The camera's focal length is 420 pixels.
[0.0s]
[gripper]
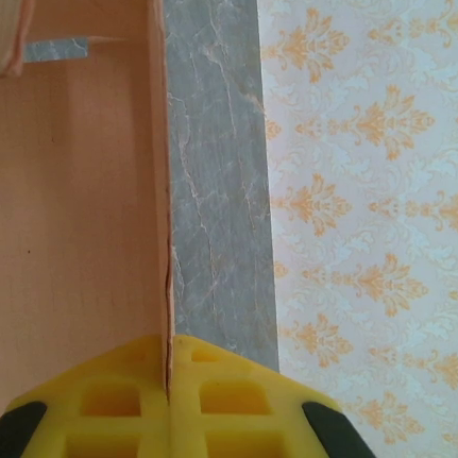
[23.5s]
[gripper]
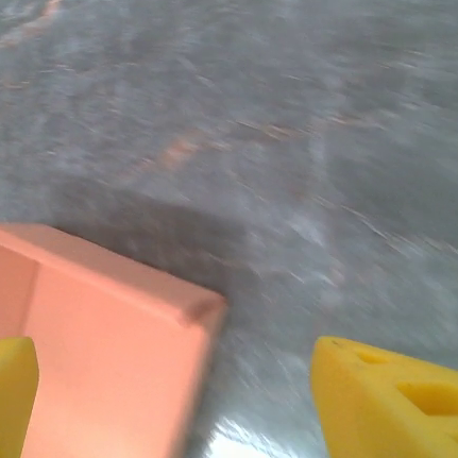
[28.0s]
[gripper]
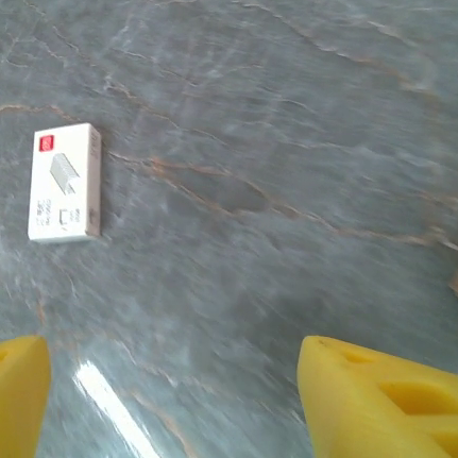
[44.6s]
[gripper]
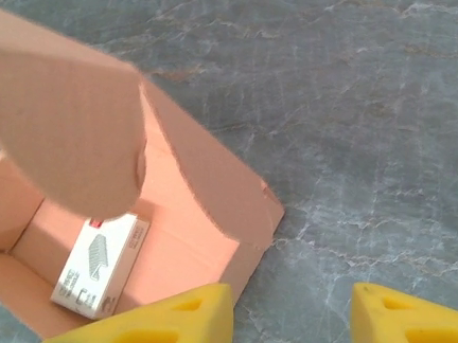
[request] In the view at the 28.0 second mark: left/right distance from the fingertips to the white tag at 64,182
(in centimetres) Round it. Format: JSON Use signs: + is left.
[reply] {"left_cm": 5}
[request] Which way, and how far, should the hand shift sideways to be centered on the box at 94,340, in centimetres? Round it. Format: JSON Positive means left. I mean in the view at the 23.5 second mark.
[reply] {"left_cm": 4}
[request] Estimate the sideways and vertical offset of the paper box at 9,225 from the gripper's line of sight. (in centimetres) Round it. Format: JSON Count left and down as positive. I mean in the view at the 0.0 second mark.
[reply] {"left_cm": 5, "down_cm": -1}
